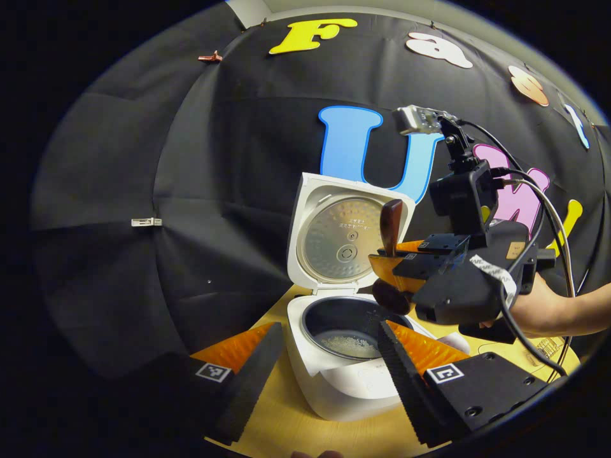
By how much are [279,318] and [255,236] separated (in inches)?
12.01

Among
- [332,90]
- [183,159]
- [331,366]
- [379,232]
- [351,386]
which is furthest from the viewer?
[183,159]

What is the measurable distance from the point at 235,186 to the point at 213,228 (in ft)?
0.56

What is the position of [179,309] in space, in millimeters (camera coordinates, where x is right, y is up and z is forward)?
(-458, -313, 573)

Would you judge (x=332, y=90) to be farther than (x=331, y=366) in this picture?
Yes

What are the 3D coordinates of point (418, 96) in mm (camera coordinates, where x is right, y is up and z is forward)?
(281, 409, 370)

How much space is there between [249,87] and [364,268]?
67.3cm

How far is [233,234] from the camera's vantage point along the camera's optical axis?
653mm

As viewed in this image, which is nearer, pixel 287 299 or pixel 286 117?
pixel 286 117

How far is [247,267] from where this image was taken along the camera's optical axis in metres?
0.69

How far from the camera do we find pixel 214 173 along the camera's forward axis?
1.885 feet

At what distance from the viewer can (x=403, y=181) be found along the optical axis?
46.0 cm

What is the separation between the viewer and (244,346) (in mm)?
104

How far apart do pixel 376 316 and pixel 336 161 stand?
0.43 meters

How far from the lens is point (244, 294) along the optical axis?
708mm

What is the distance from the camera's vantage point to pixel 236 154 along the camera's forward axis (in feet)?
1.81

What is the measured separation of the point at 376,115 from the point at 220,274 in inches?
28.87

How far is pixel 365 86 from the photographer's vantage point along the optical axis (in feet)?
1.32

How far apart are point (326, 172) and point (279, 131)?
188mm

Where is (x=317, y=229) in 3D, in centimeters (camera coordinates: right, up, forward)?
(2.0, -0.2, 35.3)

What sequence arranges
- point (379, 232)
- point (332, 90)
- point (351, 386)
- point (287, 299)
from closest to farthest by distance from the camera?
point (351, 386) < point (379, 232) < point (332, 90) < point (287, 299)

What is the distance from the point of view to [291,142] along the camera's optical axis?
1.651 ft

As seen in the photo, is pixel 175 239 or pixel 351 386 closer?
pixel 351 386
